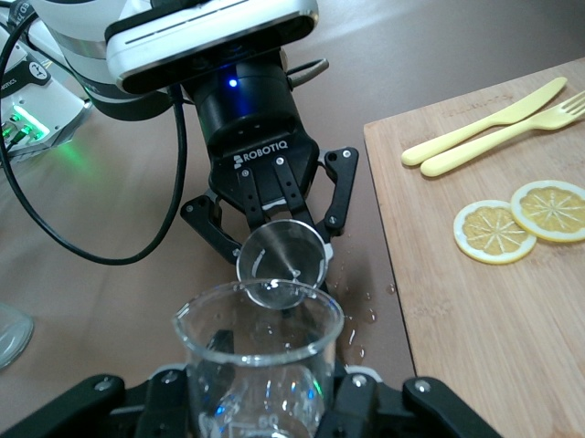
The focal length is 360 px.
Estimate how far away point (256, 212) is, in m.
0.22
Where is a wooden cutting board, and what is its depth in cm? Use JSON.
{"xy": [496, 332], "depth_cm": 23.3}
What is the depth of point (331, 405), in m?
0.11
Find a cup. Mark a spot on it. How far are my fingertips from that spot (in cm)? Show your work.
Where the fingertips would meet: pixel (271, 349), depth ≈ 16.4 cm
Cup: pixel (260, 360), depth ≈ 9.5 cm
Ahead = object depth - fingertip depth = 9.5 - 16.4 = -6.9 cm
Right of the fingertips ≈ 0.2 cm
Down from the fingertips ≈ -2.2 cm
Straight-line distance = sqrt(ahead^2 + right^2 + down^2) = sqrt((-6.9)^2 + 0.2^2 + (-2.2)^2) = 7.2 cm
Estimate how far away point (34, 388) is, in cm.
37.5
